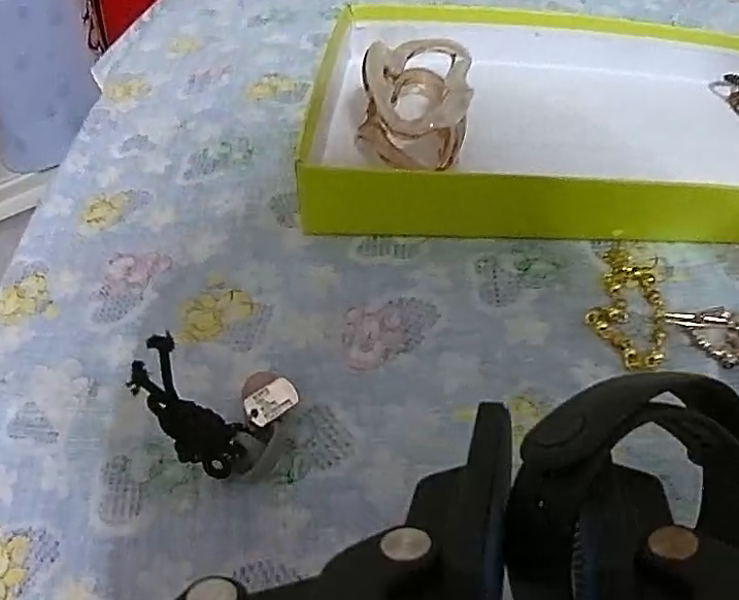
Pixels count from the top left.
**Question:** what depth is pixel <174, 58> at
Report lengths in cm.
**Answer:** 36.0

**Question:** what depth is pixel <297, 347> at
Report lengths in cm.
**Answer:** 21.5

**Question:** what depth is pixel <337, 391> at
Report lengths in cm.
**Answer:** 20.2

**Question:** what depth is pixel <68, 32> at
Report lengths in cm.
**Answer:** 65.1

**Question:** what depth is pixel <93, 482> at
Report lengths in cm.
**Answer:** 18.3

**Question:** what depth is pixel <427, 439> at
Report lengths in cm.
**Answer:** 18.9

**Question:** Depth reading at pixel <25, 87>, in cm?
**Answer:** 65.5

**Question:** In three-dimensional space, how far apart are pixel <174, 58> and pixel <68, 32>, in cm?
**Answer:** 41.5

